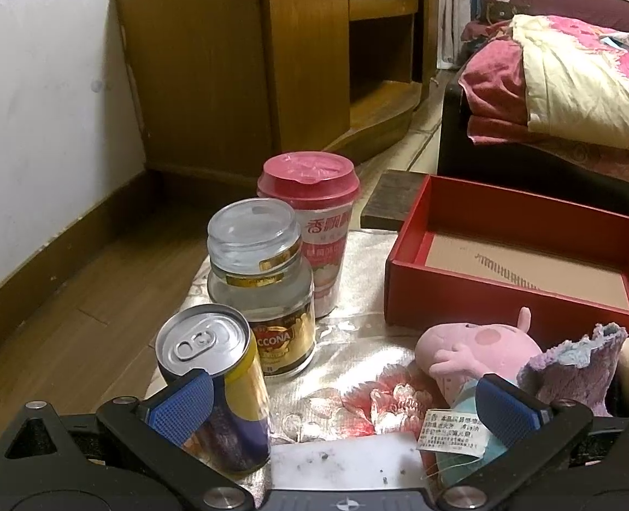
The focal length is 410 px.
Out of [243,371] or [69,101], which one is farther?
[69,101]

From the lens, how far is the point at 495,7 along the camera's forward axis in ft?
6.711

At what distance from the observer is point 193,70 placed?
816 millimetres

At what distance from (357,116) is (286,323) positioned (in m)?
1.044

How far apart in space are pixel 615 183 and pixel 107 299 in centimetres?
99.2

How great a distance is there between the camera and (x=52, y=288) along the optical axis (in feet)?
2.802

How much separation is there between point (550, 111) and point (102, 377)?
85.5 cm

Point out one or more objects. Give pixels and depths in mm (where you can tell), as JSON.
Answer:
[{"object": "brown floor", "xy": [98, 306], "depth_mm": 807}, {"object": "gold label", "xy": [253, 281], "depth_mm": 259}, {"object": "pink-lidded paper drink cup", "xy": [309, 225]}, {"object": "pink pig plush toy", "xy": [479, 351], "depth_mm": 248}, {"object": "yellow drink can", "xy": [217, 383]}, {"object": "shiny floral cloth", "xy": [348, 345], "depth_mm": 346}]

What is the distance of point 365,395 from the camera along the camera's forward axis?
304mm

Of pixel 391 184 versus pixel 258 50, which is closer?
pixel 391 184

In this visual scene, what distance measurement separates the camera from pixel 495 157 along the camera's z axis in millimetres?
570

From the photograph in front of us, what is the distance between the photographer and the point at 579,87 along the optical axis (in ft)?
1.506

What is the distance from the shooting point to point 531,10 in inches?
79.74

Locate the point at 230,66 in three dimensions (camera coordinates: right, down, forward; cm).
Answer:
(-17.7, -38.9, 77.0)

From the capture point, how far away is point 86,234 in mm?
927

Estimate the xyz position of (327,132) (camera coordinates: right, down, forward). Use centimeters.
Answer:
(3.0, -31.2, 100.5)

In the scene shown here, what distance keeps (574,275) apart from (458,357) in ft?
0.860

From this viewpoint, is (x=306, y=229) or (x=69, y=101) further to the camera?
(x=69, y=101)
